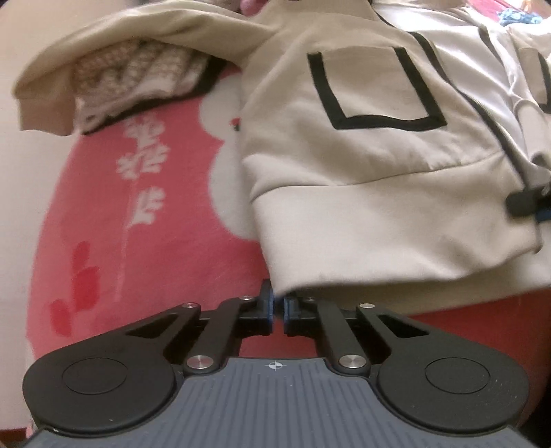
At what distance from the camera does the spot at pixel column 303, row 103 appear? Somewhere near 0.218 metres.
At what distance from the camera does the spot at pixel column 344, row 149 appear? Somewhere near 0.197 metres.
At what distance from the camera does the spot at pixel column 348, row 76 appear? Somewhere near 0.231 metres.
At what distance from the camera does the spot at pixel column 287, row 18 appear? Somewhere near 0.286 metres.
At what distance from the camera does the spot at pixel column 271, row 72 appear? Somewhere near 0.242 metres.
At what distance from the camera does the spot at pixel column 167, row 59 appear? Somewhere near 0.247 metres.
